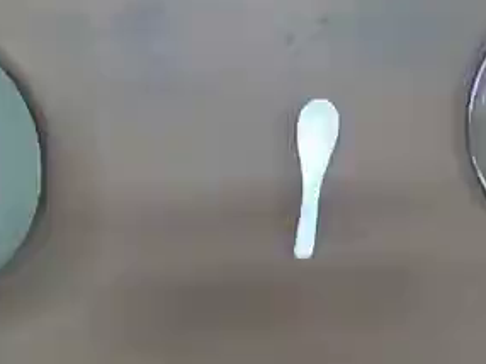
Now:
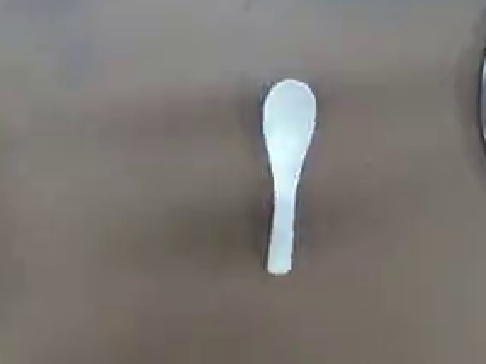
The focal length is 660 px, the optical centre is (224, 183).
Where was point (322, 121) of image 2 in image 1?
[342, 135]
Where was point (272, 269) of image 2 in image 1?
[298, 254]
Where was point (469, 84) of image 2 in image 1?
[460, 111]
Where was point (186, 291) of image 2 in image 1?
[227, 270]
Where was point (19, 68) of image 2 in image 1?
[110, 83]
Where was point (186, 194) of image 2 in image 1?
[233, 189]
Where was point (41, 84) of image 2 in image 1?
[126, 95]
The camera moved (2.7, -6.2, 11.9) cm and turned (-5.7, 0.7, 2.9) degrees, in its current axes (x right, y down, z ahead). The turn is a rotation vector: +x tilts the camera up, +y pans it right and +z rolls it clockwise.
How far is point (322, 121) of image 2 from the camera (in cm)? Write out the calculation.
In image 1: (342, 135)
Lens distortion: small
Without the rotation = (342, 135) rotated by (5.7, -0.7, -2.9) degrees = (331, 63)
Disparity in y = 63 - 121 = -58 px
Pixels from centre = 63 - 183 = -120 px
Depth = (focal length · move down - pixels from centre · move ahead) / disparity = (660 · (-6.2) - (-120) · 11.9) / (-58) = (-4092 - (-1428)) / (-58) = -2664 / (-58) = 45.9 cm
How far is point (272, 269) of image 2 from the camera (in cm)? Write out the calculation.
In image 1: (298, 254)
Lens distortion: small
Without the rotation = (298, 254) rotated by (5.7, -0.7, -2.9) degrees = (291, 184)
Disparity in y = 184 - 269 = -85 px
Pixels from centre = 184 - 183 = 1 px
Depth = (focal length · move down - pixels from centre · move ahead) / disparity = (660 · (-6.2) - 1 · 11.9) / (-85) = (-4092 - 11.9) / (-85) = -4103.9 / (-85) = 48.3 cm
